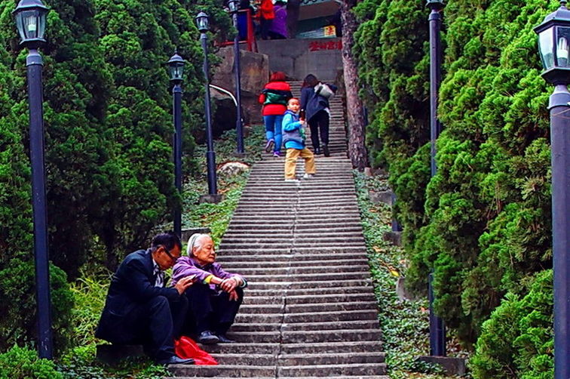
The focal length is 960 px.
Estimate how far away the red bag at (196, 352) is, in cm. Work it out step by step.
Opposite edges: (182, 336), (215, 365)
Physical span ≈ 39.2 cm
Span in the image = √((215 − 182)² + (365 − 336)²) = 44 px
Distance = focal length × physical span / span in the image = 960 × 39.2 / 44 = 855.3 cm
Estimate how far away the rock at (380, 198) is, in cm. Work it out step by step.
Opposite edges: (369, 194), (392, 198)
Physical span ≈ 35.7 cm
Span in the image = √((392 − 369)² + (198 − 194)²) = 23 px
Distance = focal length × physical span / span in the image = 960 × 35.7 / 23 = 1490.1 cm
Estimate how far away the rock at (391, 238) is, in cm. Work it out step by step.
Opposite edges: (383, 238), (401, 238)
Physical span ≈ 23.3 cm
Span in the image = 401 − 383 = 18 px
Distance = focal length × physical span / span in the image = 960 × 23.3 / 18 = 1242.7 cm
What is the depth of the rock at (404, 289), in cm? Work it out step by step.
Opposite edges: (399, 277), (411, 300)
Physical span ≈ 28.4 cm
Span in the image = √((411 − 399)² + (300 − 277)²) = 26 px
Distance = focal length × physical span / span in the image = 960 × 28.4 / 26 = 1048.6 cm
